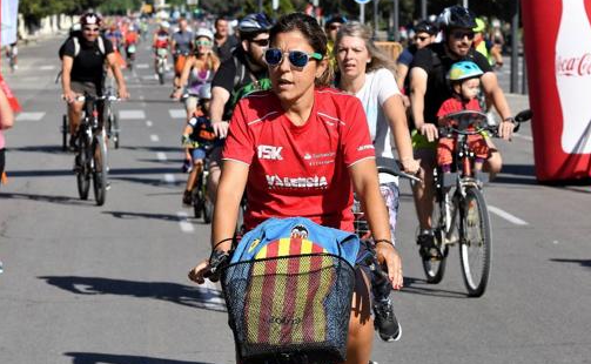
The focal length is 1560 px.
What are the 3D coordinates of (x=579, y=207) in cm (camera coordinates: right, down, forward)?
(284, 25, 1552)

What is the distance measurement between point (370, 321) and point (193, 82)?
11.9 m

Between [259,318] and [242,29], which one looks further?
[242,29]

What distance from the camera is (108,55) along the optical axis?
16.9 m

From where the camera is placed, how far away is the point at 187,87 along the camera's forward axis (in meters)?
17.7

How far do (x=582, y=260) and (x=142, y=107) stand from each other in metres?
26.0

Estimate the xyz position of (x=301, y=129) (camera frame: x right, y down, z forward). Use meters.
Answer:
(0.02, -0.18, 5.26)

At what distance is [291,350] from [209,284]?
632 centimetres

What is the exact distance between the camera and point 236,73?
1037cm

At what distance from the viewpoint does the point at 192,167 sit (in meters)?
15.0

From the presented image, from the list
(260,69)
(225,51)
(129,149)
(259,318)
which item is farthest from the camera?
(129,149)

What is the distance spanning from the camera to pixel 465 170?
398 inches

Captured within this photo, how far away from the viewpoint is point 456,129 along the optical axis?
9.94m

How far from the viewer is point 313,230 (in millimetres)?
4844

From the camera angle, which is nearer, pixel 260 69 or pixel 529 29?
pixel 260 69

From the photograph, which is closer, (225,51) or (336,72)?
(336,72)

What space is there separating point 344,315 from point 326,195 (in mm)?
762

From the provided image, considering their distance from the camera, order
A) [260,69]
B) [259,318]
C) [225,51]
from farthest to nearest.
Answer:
[225,51] > [260,69] > [259,318]

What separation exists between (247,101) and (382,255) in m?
0.72

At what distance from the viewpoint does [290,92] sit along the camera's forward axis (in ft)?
17.1

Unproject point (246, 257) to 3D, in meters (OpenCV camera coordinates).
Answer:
(-0.15, 0.23, 4.76)

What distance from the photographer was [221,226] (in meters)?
5.17

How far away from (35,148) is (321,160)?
2024cm
